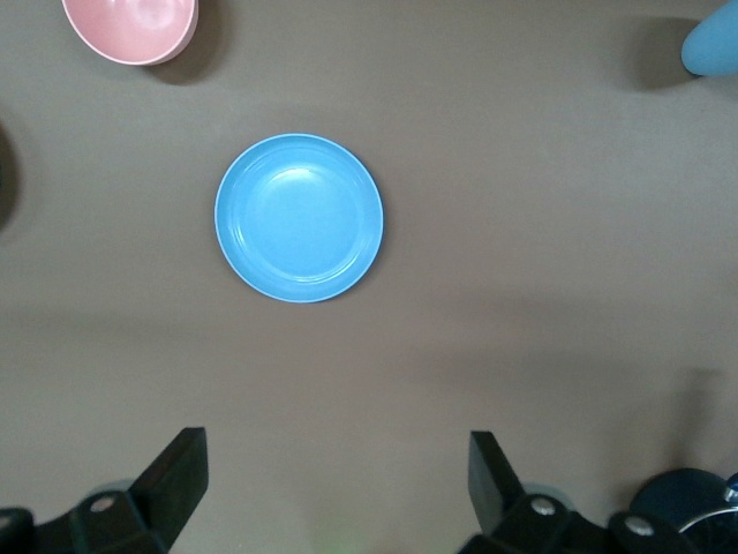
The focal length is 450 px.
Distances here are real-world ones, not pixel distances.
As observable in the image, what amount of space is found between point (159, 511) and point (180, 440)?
24 mm

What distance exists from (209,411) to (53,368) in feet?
0.703

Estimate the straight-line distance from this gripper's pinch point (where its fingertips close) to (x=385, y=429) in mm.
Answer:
467

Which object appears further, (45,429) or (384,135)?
(45,429)

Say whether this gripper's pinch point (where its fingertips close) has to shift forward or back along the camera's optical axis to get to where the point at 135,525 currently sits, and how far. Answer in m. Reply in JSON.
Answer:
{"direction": "back", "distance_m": 0.065}

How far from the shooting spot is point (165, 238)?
0.554 m

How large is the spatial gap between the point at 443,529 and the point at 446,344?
0.929 ft

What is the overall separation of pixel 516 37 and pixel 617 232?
261 mm

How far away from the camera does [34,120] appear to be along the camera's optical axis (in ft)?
1.721

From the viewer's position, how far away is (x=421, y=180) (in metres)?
0.536

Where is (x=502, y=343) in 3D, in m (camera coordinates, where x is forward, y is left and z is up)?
(0.578, -0.169, -0.084)

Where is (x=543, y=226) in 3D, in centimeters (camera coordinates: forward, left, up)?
(54.6, -21.1, 6.4)

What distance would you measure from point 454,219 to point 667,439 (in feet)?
1.394

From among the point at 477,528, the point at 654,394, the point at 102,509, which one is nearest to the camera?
the point at 102,509

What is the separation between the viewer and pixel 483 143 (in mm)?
525

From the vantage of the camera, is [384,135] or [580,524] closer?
[580,524]

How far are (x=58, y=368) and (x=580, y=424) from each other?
0.708 metres

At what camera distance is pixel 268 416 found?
0.604 metres

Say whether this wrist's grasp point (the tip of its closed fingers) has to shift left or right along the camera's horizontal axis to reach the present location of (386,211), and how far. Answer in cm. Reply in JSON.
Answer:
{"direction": "right", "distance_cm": 2.9}

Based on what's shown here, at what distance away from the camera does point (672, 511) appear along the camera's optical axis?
1.853 ft

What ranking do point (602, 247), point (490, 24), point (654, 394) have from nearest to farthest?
point (490, 24) < point (602, 247) < point (654, 394)

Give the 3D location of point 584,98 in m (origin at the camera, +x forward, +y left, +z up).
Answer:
(0.514, -0.246, 0.209)

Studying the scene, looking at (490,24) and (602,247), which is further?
(602,247)

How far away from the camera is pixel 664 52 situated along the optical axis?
19.79 inches

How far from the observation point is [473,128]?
1.713 ft

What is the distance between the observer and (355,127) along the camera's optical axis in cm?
52.4

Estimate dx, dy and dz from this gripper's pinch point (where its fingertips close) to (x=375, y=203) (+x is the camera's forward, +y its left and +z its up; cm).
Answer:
(36.8, -1.5, 14.9)
